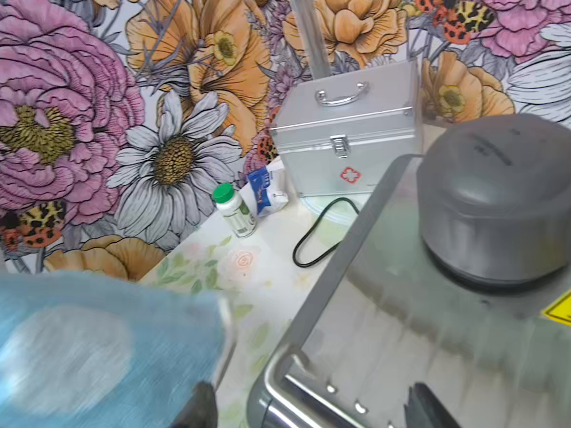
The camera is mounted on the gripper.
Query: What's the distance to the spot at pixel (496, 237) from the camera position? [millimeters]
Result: 138 millimeters
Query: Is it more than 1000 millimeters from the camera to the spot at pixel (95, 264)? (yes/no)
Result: No
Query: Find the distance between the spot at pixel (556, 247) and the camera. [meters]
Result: 0.138 meters
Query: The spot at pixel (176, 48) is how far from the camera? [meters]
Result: 0.641 meters
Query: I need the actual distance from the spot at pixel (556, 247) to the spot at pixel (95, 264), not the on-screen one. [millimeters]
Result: 743 millimeters
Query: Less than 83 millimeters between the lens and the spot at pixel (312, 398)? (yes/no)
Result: No
